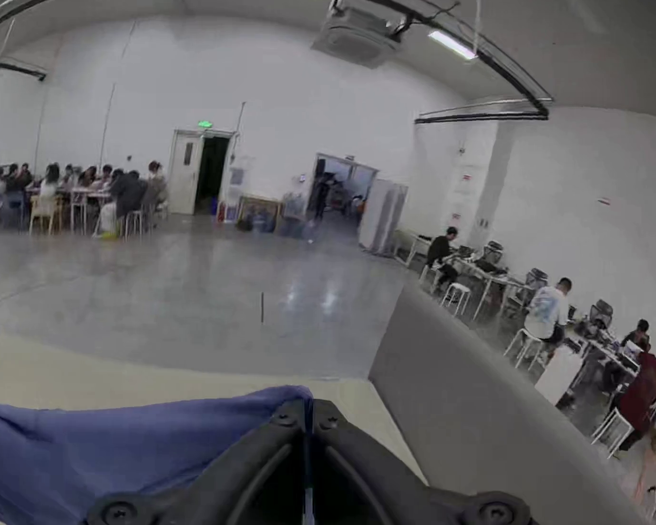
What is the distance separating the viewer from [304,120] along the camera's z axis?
6.246 meters

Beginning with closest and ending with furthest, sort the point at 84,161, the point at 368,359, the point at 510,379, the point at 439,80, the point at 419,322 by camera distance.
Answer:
1. the point at 510,379
2. the point at 419,322
3. the point at 368,359
4. the point at 84,161
5. the point at 439,80

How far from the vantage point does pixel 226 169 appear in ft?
19.720

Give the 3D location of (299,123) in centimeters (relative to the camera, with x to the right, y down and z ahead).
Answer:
(-65.2, -349.5, 624.1)

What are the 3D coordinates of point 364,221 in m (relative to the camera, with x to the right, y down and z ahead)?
(0.975, -1.112, 7.176)

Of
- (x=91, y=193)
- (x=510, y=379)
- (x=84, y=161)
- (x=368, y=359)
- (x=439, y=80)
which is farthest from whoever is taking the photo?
(x=439, y=80)

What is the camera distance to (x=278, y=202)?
20.421ft

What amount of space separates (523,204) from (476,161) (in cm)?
183.5

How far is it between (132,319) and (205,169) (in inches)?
222.80

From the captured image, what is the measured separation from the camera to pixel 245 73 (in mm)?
5427

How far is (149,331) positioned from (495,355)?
228.1 centimetres

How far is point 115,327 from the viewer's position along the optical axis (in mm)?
1710

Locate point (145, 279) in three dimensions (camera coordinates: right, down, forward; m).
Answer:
(-2.072, 0.144, 2.621)

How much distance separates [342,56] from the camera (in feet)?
10.560

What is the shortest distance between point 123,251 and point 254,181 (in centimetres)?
388.7

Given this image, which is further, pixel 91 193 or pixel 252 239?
pixel 252 239

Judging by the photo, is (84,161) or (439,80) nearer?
(84,161)

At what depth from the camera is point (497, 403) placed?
577mm

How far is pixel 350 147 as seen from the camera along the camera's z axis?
6.769m

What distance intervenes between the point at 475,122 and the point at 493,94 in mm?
1123

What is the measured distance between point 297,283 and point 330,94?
5.241 m

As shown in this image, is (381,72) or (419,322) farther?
(381,72)

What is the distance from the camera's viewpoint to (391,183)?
20.660 feet
